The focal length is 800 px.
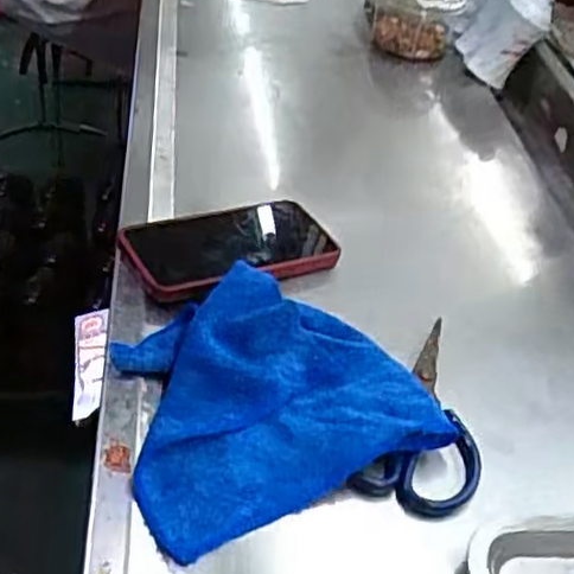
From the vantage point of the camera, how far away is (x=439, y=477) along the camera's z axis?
20.16 inches

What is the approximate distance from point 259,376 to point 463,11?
0.755 meters

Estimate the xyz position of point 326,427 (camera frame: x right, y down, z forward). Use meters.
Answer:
(0.024, 0.087, 0.495)

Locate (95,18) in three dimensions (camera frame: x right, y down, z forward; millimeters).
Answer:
(-319, -445, 1334)

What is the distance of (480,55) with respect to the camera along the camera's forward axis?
106.0 centimetres

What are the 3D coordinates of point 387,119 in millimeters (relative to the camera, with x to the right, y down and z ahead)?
(130, -220, 1086)

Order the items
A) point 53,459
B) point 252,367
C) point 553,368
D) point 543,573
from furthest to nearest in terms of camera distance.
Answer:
point 53,459 > point 553,368 > point 252,367 > point 543,573

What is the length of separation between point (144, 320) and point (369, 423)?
170 mm

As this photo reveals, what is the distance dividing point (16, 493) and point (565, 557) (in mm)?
956

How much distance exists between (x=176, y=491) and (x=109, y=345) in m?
0.114

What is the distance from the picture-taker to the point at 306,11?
44.06 inches

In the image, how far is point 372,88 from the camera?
1059 mm

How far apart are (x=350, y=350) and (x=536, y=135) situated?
526 mm

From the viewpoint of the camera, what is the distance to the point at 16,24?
1511mm

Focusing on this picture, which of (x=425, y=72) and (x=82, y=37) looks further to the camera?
(x=82, y=37)

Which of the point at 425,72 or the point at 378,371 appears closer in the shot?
the point at 378,371

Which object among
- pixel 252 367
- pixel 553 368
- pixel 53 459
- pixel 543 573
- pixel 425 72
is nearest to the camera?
pixel 543 573

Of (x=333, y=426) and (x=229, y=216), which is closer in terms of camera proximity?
(x=333, y=426)

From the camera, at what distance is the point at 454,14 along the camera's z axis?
1087 millimetres

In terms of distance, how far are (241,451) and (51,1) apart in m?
1.146

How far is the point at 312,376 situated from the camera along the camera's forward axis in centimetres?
52.8

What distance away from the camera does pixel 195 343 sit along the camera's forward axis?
1.718 feet

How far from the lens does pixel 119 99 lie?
195.8 centimetres
